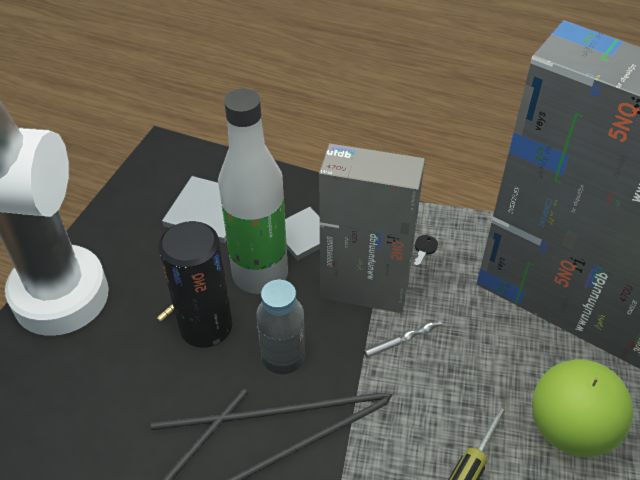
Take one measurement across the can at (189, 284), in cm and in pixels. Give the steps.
Actual size ≈ 5.1 cm
Opposite edges: (169, 289), (224, 278)
Size in pixels = √((224 − 169)² + (289 − 278)²) = 56 px
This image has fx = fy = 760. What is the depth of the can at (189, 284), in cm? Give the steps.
Distance from the camera = focal length × actual size ÷ size in pixels = 760 × 5.1 ÷ 56 = 69.2 cm
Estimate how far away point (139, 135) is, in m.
2.212
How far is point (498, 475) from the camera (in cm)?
66.5
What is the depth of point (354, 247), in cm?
71.7
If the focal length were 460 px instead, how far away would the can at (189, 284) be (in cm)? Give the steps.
Distance from the camera = focal length × actual size ÷ size in pixels = 460 × 5.1 ÷ 56 = 41.9 cm
